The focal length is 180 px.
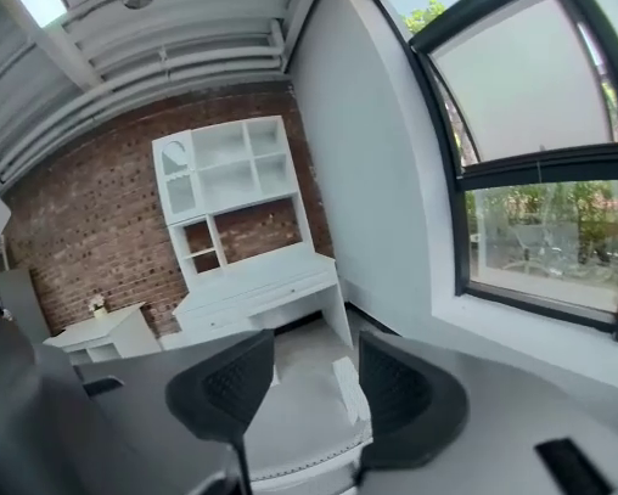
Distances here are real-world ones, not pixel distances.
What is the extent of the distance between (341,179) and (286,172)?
1.486 ft

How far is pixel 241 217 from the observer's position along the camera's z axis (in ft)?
5.008

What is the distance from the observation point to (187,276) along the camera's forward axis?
1178mm

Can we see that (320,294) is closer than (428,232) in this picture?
No

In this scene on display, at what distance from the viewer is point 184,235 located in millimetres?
1319

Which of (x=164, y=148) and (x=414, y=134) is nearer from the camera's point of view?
(x=414, y=134)

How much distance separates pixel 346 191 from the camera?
130.7cm

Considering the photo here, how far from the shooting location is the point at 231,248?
1524 mm

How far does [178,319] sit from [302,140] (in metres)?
1.733

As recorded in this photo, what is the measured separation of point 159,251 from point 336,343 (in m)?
1.648

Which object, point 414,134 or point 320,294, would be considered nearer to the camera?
point 414,134

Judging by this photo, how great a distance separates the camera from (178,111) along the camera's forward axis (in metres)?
1.230

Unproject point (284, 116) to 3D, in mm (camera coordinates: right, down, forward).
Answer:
(-248, -1253, 1533)

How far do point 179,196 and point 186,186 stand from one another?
0.083m

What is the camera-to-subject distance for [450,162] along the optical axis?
0.730 metres

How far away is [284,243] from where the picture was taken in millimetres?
1663

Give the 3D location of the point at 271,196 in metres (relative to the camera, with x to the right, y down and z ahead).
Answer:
(-0.271, -0.371, 1.302)

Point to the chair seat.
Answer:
(298, 423)
